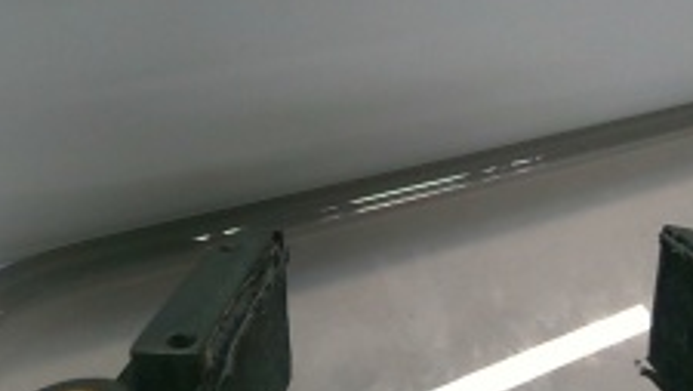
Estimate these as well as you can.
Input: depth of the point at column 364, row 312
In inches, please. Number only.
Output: 5.9
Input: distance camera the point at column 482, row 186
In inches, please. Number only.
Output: 6.9
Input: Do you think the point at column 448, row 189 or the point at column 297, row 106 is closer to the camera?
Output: point at column 297, row 106
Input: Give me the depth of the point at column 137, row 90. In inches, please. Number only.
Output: 4.6
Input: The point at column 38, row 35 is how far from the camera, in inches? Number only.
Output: 4.0
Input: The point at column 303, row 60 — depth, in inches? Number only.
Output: 4.9
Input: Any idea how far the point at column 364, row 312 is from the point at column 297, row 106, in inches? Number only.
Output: 1.9
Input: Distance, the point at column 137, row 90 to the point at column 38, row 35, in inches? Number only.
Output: 0.7
